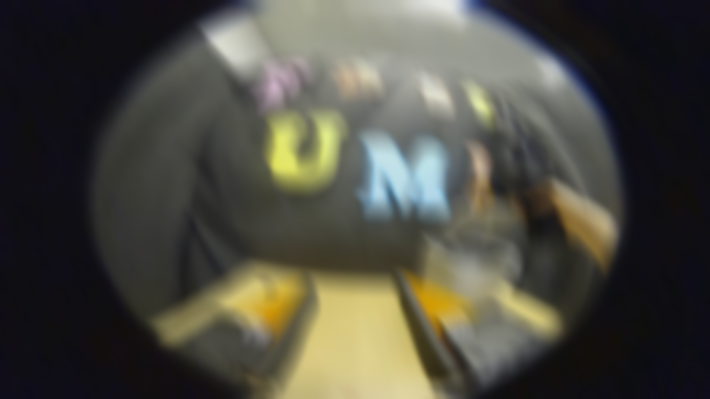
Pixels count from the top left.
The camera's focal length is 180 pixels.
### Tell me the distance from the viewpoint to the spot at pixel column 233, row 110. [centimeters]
55.1 cm

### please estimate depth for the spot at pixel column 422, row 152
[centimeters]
52.6 cm

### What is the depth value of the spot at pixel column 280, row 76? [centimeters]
55.2 cm

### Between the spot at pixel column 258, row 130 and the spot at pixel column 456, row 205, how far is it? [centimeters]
79.4 cm

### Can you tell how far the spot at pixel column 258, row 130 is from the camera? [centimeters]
56.3 cm

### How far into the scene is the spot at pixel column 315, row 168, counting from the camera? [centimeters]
54.3 cm

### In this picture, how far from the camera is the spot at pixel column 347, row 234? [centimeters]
56.2 cm

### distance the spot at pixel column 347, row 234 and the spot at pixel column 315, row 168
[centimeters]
26.0 cm

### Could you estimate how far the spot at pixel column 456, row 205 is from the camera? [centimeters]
53.5 cm

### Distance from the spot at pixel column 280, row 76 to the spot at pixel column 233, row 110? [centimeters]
27.3 cm

